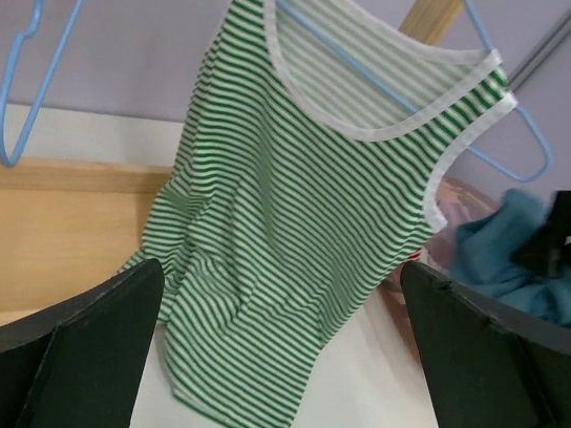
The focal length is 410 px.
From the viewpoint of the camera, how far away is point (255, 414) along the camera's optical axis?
49.3cm

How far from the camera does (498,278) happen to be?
1.785 feet

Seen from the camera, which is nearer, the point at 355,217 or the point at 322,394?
the point at 355,217

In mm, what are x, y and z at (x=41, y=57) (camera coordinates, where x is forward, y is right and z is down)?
(610, -364, -234)

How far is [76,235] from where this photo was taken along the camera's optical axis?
548 mm

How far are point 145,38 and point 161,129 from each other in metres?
0.16

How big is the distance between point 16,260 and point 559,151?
1004mm

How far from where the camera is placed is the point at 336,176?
1.469 feet

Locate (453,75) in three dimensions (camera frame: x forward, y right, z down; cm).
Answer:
(33.9, 14.1, -11.6)

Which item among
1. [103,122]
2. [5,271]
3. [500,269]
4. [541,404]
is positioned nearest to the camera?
[541,404]

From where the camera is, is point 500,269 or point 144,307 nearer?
point 144,307

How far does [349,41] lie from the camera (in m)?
0.38

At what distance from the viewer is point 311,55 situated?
0.41m

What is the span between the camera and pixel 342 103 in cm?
40.8

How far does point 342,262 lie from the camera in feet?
1.62

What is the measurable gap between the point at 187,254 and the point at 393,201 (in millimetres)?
284

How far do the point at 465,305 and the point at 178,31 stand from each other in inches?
25.76

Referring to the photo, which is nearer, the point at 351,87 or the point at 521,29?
the point at 351,87

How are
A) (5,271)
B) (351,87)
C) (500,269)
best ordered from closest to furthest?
1. (351,87)
2. (5,271)
3. (500,269)

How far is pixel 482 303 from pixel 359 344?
21.71 inches

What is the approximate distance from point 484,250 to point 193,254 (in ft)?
1.29

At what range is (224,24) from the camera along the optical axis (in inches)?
16.83

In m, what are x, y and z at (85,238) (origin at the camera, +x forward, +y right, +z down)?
(0.550, -0.269, 0.033)
